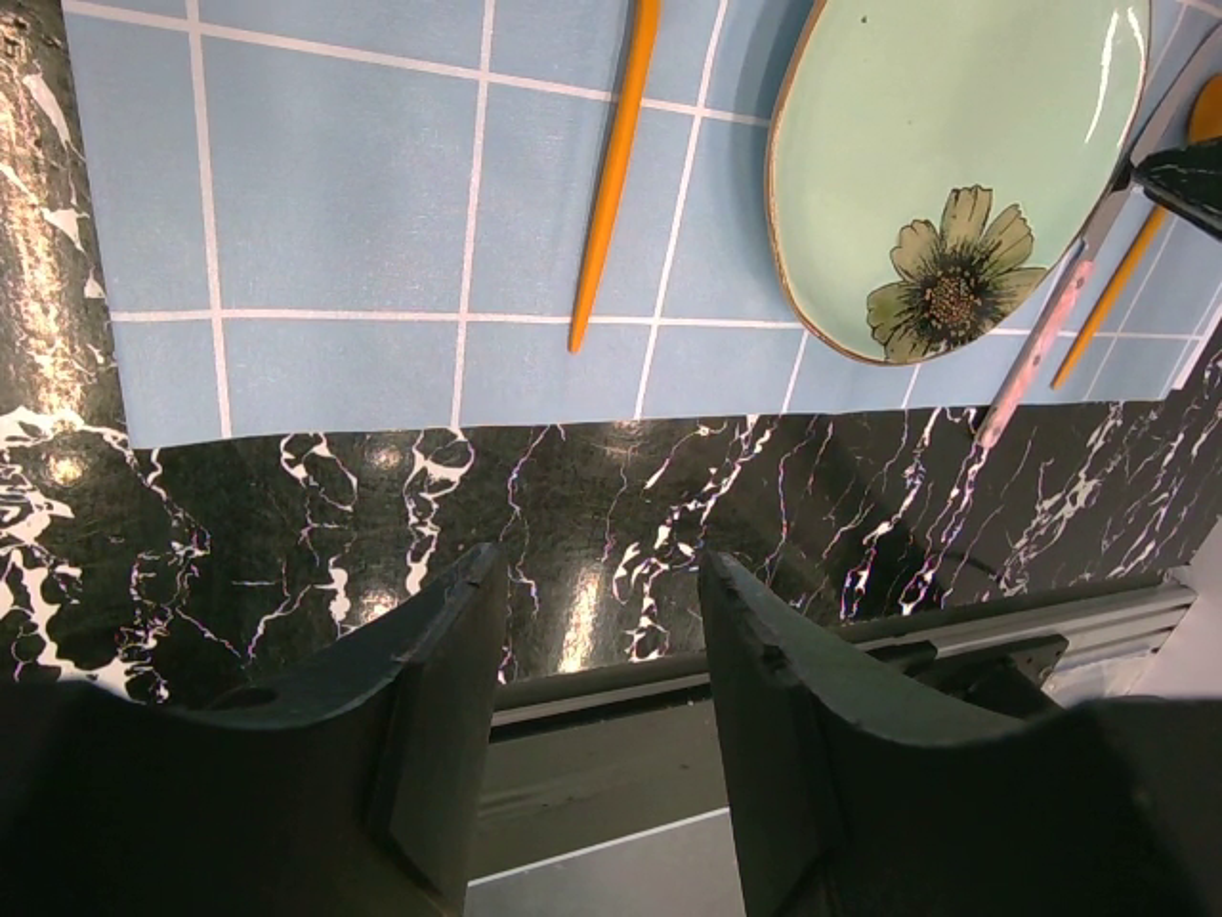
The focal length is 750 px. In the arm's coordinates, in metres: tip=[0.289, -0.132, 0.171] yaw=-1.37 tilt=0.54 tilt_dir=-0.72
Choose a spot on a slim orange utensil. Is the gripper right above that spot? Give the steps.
Slim orange utensil: pixel (613, 144)
Going straight down, the gripper lands at: (420, 311)
Error right in the image ~ 0.073 m
Error up in the image ~ 0.054 m
Image right, in the arm's axes = (cos(yaw), sin(yaw)) = (cos(-1.37), sin(-1.37)) = (0.199, -0.980)
Image up, in the arm's axes = (-sin(yaw), cos(yaw)) = (0.980, 0.199)
Move = error right * image right + error up * image up = 0.073 * (0.199, -0.980) + 0.054 * (0.980, 0.199) = (0.067, -0.061) m
Goal = tip + move = (0.289, -0.132) + (0.067, -0.061) = (0.356, -0.193) m
Distance to move = sqrt(0.067**2 + (-0.061)**2) = 0.091 m
Lined up (within 0.02 m)? 0.091 >= 0.02, so no
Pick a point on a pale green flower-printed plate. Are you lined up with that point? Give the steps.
Pale green flower-printed plate: pixel (948, 132)
Going straight down, the gripper lands at: (420, 311)
Error right in the image ~ 0.230 m
Error up in the image ~ 0.052 m
Image right, in the arm's axes = (cos(yaw), sin(yaw)) = (cos(-1.37), sin(-1.37)) = (0.199, -0.980)
Image up, in the arm's axes = (-sin(yaw), cos(yaw)) = (0.980, 0.199)
Move = error right * image right + error up * image up = 0.230 * (0.199, -0.980) + 0.052 * (0.980, 0.199) = (0.097, -0.215) m
Goal = tip + move = (0.289, -0.132) + (0.097, -0.215) = (0.386, -0.347) m
Distance to move = sqrt(0.097**2 + (-0.215)**2) = 0.236 m
Lined up (within 0.02 m)? 0.236 >= 0.02, so no
